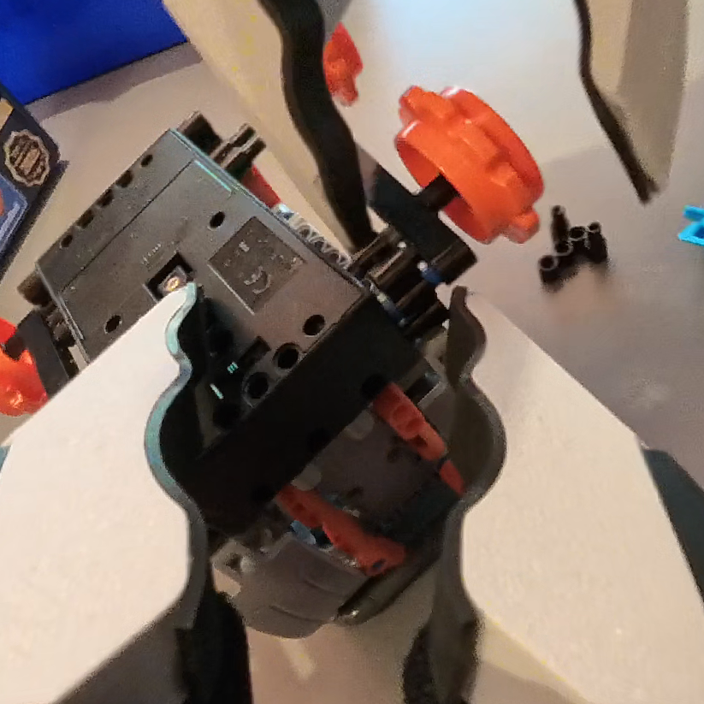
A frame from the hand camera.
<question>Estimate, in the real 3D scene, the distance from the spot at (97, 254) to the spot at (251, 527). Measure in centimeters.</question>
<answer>8.3 centimeters.</answer>
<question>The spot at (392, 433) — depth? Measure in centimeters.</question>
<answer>16.1 centimeters.</answer>
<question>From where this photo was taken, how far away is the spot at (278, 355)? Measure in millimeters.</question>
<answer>135 millimeters.</answer>
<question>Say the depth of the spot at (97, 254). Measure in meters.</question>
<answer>0.179 meters.</answer>
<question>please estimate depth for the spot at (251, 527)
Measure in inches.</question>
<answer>6.0 inches.</answer>
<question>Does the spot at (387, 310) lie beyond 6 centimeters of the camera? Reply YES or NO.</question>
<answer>YES.</answer>
